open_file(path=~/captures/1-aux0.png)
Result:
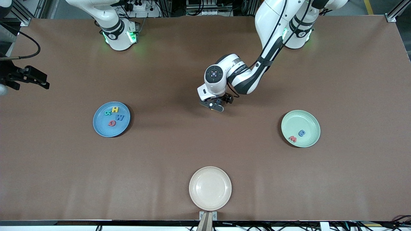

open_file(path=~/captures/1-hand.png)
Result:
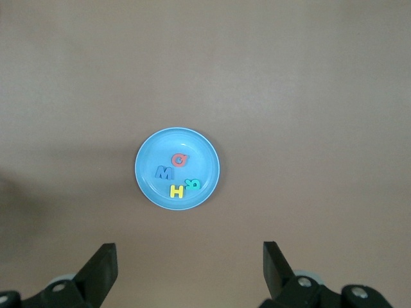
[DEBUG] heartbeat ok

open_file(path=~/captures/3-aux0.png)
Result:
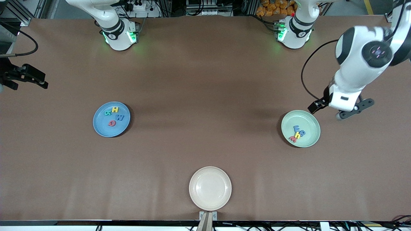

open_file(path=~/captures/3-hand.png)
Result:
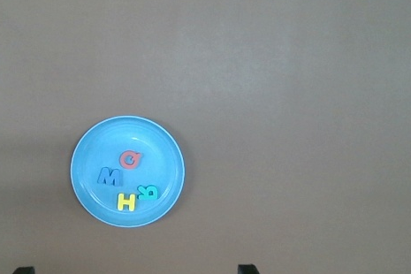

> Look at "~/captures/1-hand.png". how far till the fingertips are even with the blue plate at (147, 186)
16.7 in
